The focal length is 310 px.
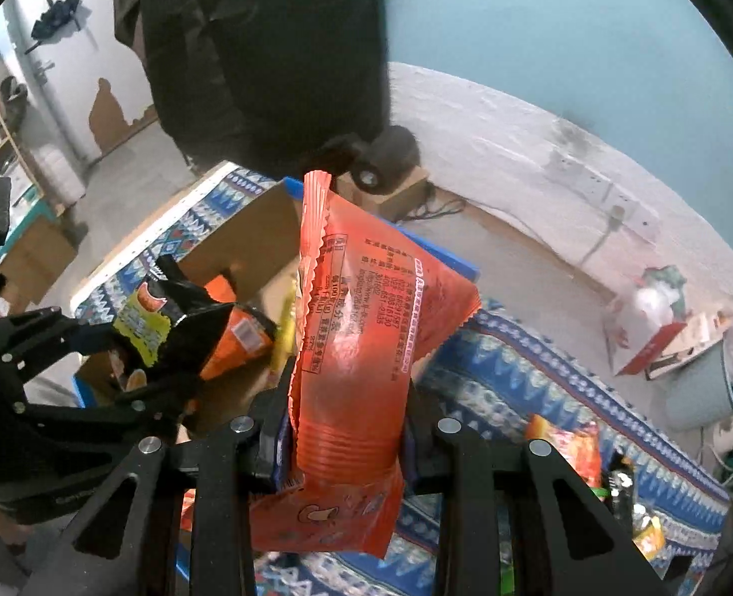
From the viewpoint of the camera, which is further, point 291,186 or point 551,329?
point 551,329

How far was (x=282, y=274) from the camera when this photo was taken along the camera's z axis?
1.215 feet

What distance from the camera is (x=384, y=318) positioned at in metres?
0.083

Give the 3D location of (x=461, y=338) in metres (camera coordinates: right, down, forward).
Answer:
(0.097, 0.041, 0.306)

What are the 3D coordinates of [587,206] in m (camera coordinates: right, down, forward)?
(0.571, -0.226, 0.619)

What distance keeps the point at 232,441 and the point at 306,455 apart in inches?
0.82

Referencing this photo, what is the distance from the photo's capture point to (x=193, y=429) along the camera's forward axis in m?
0.265

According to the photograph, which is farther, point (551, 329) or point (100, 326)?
point (551, 329)

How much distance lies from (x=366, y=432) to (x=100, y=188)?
205.3 centimetres

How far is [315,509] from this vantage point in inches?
3.22

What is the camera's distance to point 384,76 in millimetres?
715

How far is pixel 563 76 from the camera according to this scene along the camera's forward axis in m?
0.437

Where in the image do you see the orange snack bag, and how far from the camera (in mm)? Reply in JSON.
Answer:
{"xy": [354, 357], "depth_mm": 80}

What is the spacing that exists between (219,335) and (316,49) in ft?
2.205

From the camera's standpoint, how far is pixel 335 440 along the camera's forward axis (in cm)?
7.7

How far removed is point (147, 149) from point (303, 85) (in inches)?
59.82

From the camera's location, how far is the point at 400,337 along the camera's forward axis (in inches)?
3.34

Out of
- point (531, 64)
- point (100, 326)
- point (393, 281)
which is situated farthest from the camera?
point (531, 64)
